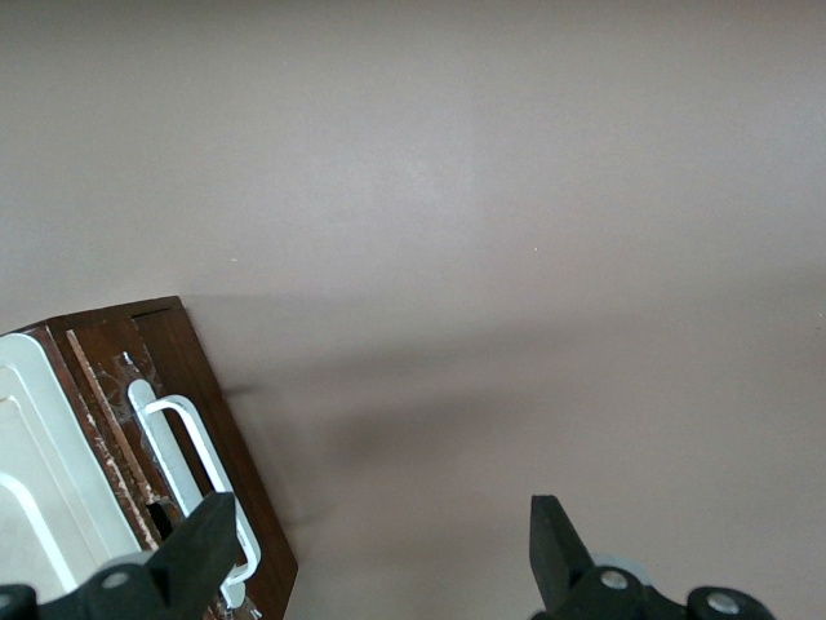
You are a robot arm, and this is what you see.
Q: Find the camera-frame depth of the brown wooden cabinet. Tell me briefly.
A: 37.6 cm or so.
